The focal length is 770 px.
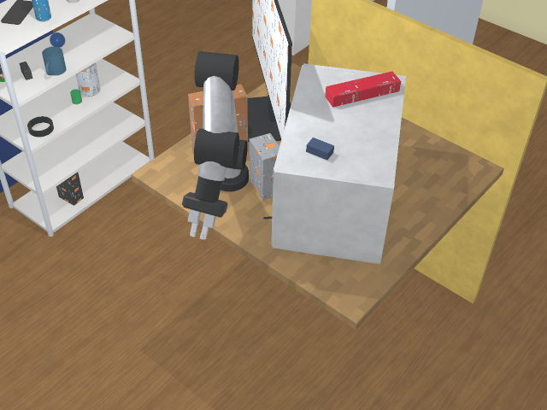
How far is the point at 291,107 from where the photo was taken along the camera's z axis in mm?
2072

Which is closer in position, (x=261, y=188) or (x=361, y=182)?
(x=361, y=182)

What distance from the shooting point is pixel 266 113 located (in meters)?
2.483

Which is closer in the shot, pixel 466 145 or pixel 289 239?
pixel 289 239

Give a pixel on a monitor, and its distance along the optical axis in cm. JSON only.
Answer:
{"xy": [273, 69], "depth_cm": 222.5}

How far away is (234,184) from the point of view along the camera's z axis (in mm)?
2218

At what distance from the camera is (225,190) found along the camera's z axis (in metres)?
2.234

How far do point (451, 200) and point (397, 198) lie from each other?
0.519 ft

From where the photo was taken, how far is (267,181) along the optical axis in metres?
2.173

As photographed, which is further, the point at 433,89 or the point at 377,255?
the point at 433,89

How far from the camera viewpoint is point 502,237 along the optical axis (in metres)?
3.175

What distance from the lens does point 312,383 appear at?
2.672m

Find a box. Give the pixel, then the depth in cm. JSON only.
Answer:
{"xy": [362, 89], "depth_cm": 207.4}

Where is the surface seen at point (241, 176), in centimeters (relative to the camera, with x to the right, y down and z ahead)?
(-9.3, -8.3, 223.6)

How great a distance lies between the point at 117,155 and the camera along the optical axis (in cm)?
345.8

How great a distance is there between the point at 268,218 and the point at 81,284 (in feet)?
3.637

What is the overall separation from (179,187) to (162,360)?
77.6 cm

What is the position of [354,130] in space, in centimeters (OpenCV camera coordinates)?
(21.0, -19.5, 201.0)

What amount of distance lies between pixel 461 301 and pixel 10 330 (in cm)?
167.6
